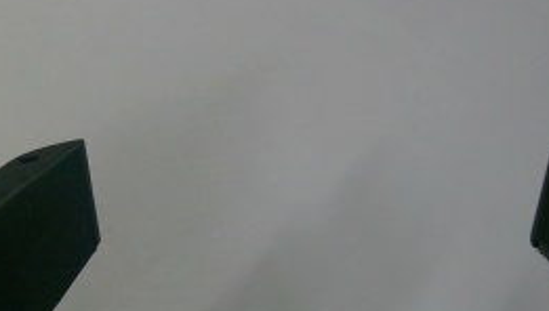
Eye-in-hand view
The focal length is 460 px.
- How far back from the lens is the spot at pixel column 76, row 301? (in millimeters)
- 151 millimeters.
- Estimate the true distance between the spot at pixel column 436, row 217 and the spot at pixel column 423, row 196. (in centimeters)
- 0.9 centimeters.
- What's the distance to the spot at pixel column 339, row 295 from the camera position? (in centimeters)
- 15.1 centimeters.
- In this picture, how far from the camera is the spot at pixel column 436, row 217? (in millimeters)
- 165 millimeters.
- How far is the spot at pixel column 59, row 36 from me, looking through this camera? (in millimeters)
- 216 millimeters.
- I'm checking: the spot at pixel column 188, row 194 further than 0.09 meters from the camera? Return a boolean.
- True
